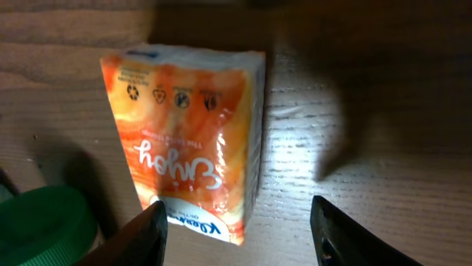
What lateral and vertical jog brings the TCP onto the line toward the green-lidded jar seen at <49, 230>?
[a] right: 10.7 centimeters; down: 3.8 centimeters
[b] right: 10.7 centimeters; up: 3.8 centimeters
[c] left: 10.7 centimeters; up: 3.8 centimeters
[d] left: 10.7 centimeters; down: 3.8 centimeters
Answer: d
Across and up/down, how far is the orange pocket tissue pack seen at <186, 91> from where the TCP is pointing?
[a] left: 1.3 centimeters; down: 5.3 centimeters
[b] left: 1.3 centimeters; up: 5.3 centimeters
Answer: b
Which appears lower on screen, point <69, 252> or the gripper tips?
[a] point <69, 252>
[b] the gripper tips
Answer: a
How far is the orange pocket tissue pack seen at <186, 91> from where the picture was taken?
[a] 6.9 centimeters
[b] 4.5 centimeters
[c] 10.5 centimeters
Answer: a
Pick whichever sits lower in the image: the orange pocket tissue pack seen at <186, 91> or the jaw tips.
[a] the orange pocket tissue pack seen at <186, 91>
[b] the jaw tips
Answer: b
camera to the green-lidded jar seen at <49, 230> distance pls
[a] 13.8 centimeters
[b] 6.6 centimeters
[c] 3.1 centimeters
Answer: a
